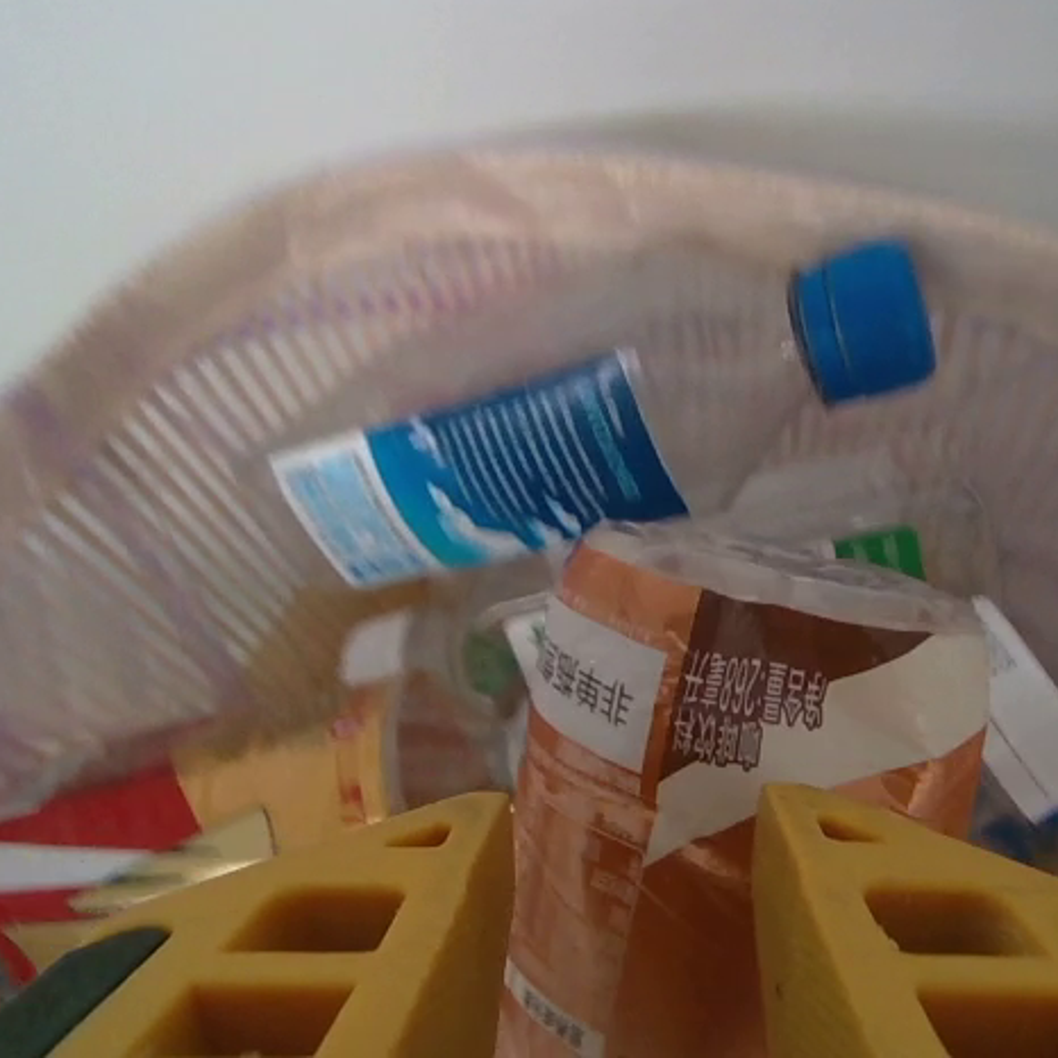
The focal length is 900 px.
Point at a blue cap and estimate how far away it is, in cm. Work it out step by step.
Pixel: (861, 321)
Edges: (842, 253), (883, 395)
Apparent size = sqrt((883 - 842)^2 + (395 - 253)^2) = 148 px
Physical size: about 2.9 cm
Distance from the camera = focal length * physical size / apparent size = 900 * 2.9 / 148 = 17.6 cm
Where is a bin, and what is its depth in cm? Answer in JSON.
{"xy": [114, 539], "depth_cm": 21.3}
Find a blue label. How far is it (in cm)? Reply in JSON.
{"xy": [486, 468], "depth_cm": 18.5}
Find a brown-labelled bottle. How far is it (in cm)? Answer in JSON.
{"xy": [727, 741], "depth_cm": 10.6}
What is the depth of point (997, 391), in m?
0.189
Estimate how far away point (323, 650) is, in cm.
29.2
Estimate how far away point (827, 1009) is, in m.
0.063
